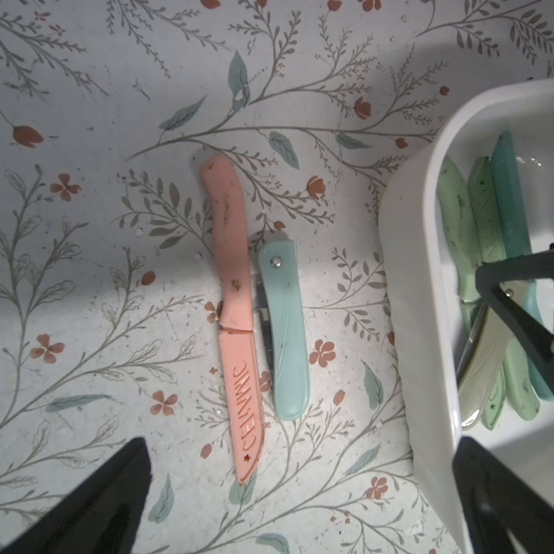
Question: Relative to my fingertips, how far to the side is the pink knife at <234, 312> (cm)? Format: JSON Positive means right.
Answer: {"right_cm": -3.5}

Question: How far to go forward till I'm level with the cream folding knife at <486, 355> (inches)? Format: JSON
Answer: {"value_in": 3.9}

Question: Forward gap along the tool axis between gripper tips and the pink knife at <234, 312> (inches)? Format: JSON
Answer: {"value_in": 3.1}

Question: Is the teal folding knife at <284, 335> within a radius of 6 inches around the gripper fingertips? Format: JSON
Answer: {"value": true}

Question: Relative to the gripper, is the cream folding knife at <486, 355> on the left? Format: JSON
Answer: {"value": false}

